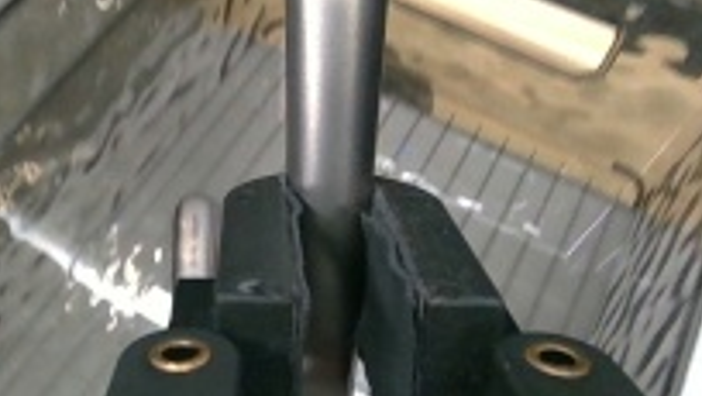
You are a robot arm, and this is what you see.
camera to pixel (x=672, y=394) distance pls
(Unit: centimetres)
~15.8 cm
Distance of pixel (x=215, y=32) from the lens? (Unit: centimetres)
~26.4 cm
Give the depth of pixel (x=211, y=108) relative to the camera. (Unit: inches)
~10.3 in
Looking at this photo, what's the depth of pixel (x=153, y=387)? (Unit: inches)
~2.4 in
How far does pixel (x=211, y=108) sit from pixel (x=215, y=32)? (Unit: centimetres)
~2.8 cm
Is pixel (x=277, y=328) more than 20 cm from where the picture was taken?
no
